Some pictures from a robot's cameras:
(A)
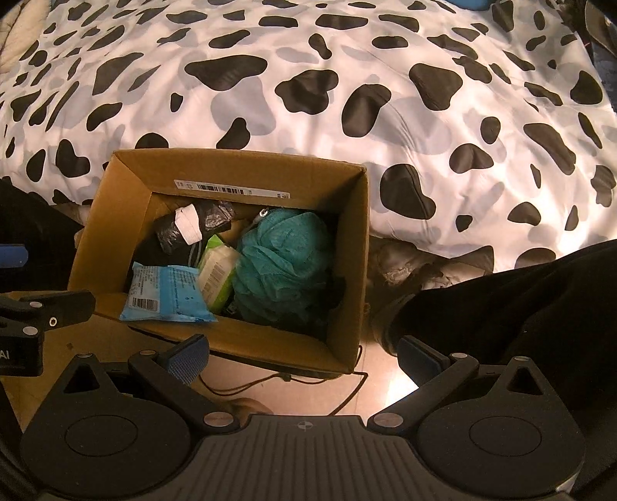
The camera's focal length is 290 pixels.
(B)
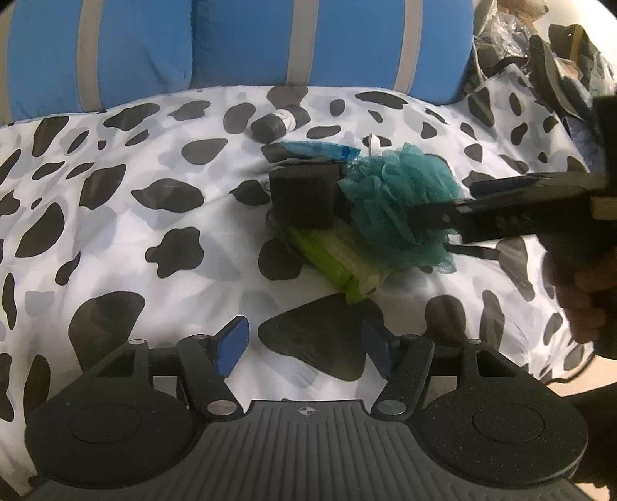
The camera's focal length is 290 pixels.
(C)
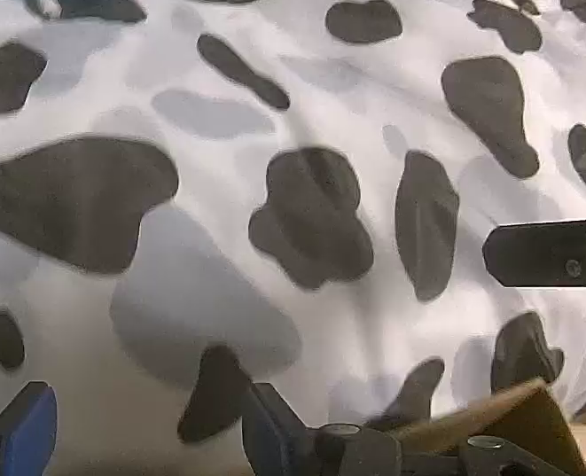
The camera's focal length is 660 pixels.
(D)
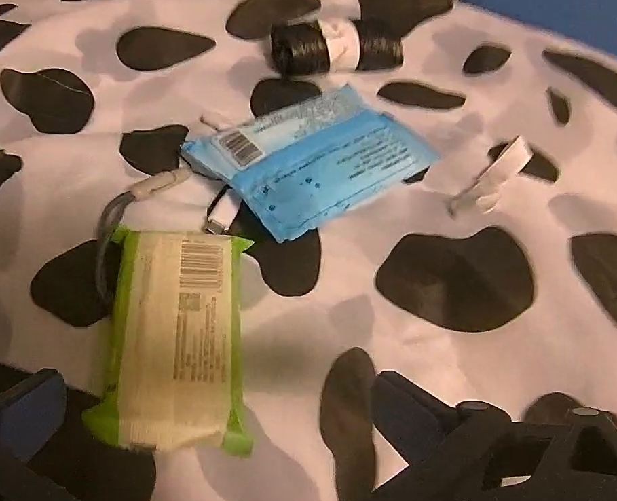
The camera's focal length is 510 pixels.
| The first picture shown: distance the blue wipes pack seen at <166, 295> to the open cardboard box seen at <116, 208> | 4.8 inches. |
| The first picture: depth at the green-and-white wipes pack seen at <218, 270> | 12.5 inches. |
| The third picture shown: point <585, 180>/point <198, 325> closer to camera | Point <198, 325>. |
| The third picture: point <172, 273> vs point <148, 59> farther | Point <148, 59>. |
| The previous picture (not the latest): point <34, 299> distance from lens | 9.8 inches. |
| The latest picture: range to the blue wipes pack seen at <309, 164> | 10.4 inches. |
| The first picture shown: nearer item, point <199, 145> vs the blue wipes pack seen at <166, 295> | The blue wipes pack seen at <166, 295>. |
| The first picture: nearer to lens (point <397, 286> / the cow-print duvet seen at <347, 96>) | The cow-print duvet seen at <347, 96>. |
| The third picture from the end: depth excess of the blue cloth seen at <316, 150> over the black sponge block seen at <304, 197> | 1.6 inches. |
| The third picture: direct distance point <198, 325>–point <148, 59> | 6.2 inches. |
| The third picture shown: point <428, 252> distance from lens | 13.3 inches. |
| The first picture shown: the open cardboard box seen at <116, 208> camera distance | 10.3 inches. |
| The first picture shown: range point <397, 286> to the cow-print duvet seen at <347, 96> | 16.1 inches. |
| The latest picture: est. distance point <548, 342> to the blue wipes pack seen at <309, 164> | 5.9 inches. |
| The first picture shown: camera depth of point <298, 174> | 10.0 inches. |
